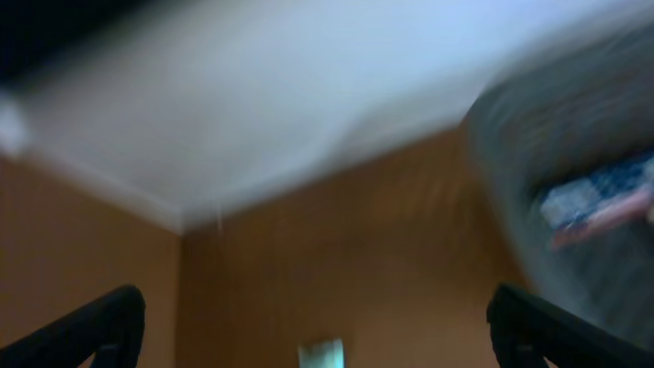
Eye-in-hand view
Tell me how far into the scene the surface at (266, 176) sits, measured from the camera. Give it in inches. The camera is 26.8 inches from the surface at (266, 176).
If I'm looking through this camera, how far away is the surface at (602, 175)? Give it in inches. Somewhere near 16.6 inches.
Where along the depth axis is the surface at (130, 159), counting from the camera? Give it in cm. I'd say 57.9 centimeters.
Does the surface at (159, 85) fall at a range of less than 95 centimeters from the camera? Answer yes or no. Yes
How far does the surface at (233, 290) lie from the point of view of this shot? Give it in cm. Roughly 67.3 centimeters.
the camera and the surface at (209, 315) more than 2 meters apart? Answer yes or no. No
